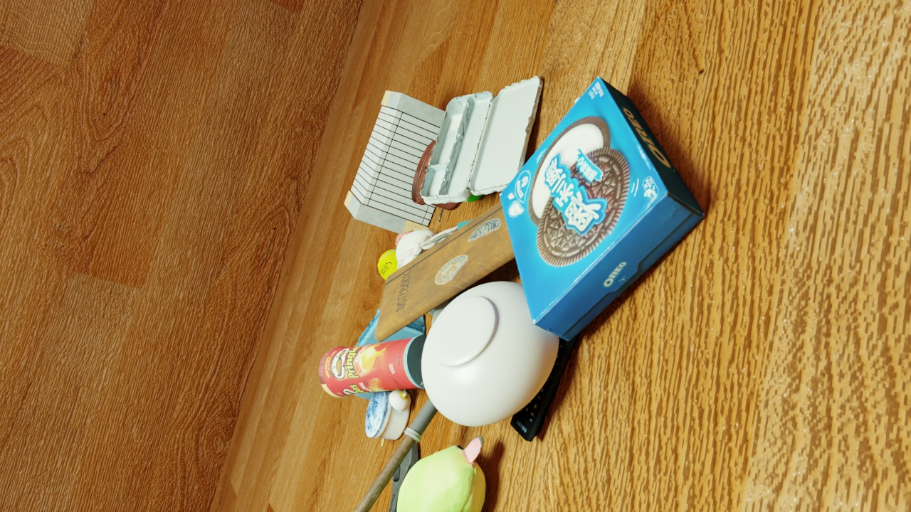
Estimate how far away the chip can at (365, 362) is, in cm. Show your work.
Opposite edges: (318, 374), (421, 361)
Physical size across the view ≈ 16.6 cm
Size in the image = √((421 − 318)² + (374 − 361)²) = 104 px
Focal length ≈ 650 px
Distance from the camera = focal length × physical size ÷ size in the image = 650 × 16.6 ÷ 104 = 103.8 cm
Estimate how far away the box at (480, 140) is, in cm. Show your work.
Opposite edges: (538, 77), (425, 203)
Physical size across the view ≈ 26.3 cm
Size in the image = √((538 − 425)² + (203 − 77)²) = 169 px
Distance from the camera = focal length × physical size ÷ size in the image = 650 × 26.3 ÷ 169 = 101.2 cm
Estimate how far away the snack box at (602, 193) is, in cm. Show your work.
Opposite edges: (530, 315), (680, 176)
Physical size across the view ≈ 22.5 cm
Size in the image = √((680 − 530)² + (315 − 176)²) = 205 px
Distance from the camera = focal length × physical size ÷ size in the image = 650 × 22.5 ÷ 205 = 71.3 cm
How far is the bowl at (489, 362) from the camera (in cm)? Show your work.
Opposite edges: (489, 282), (489, 424)
Physical size across the view ≈ 16.0 cm
Size in the image = 424 − 282 = 142 px
Distance from the camera = focal length × physical size ÷ size in the image = 650 × 16.0 ÷ 142 = 73.2 cm
